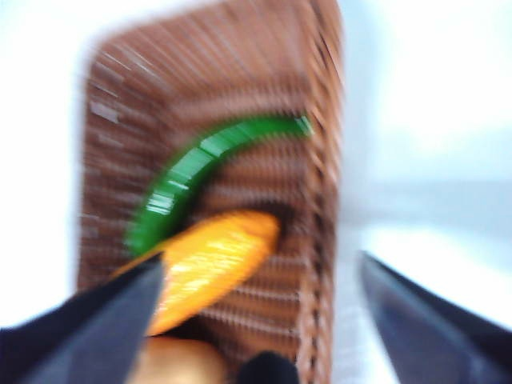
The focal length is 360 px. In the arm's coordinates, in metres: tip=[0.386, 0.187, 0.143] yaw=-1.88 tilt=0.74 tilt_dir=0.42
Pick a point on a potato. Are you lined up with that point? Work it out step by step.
Potato: at (180, 362)
Spot straight below the gripper: (265, 277)
Error right in the picture ≈ 0.025 m, after correcting for the viewing angle (in raw pixels, the point is left of the landing spot)
Error up in the picture ≈ -0.007 m
Picture right, in the arm's axes = (cos(yaw), sin(yaw)) = (cos(-1.88), sin(-1.88)) = (-0.304, -0.953)
Picture up, in the arm's axes = (-sin(yaw), cos(yaw)) = (0.953, -0.304)
Move = error right × picture right + error up × picture up = 0.025 × (-0.304, -0.953) + (-0.007) × (0.953, -0.304) = (-0.014, -0.022) m
Goal = tip + move = (0.386, 0.187) + (-0.014, -0.022) = (0.372, 0.165) m
Distance to move = √((-0.014)² + (-0.022)²) = 0.026 m
Lined up (within 0.02 m)? 0.026 ≥ 0.02, so no
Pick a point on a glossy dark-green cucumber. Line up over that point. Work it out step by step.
Glossy dark-green cucumber: at (201, 171)
Spot straight below the gripper: (265, 277)
Error right in the picture ≈ -0.088 m
Error up in the picture ≈ 0.058 m
Picture right, in the arm's axes = (cos(yaw), sin(yaw)) = (cos(-1.88), sin(-1.88)) = (-0.304, -0.953)
Picture up, in the arm's axes = (-sin(yaw), cos(yaw)) = (0.953, -0.304)
Move = error right × picture right + error up × picture up = -0.088 × (-0.304, -0.953) + 0.058 × (0.953, -0.304) = (0.082, 0.066) m
Goal = tip + move = (0.386, 0.187) + (0.082, 0.066) = (0.468, 0.253) m
Distance to move = √(0.082² + 0.066²) = 0.105 m
Lined up before moving (within 0.02 m)? 0.105 ≥ 0.02, so no
